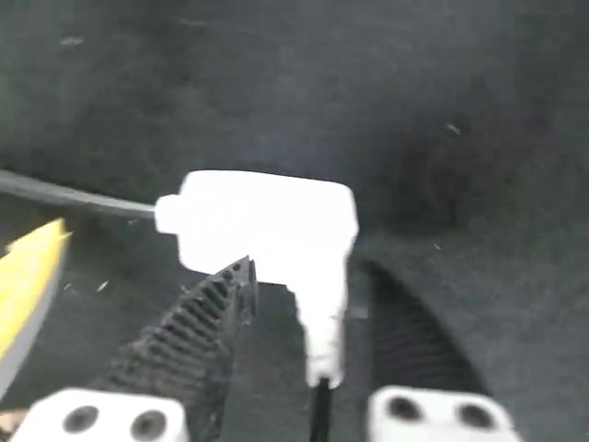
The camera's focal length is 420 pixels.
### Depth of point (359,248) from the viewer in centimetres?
Roughly 14.7 cm.

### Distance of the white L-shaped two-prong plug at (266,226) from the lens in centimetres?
Roughly 12.7 cm.

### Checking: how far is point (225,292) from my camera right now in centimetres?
Roughly 11.2 cm.

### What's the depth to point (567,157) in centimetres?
Roughly 12.7 cm.

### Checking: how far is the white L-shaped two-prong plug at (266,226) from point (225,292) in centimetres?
Roughly 2.5 cm.

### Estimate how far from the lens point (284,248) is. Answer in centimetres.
Roughly 12.8 cm.

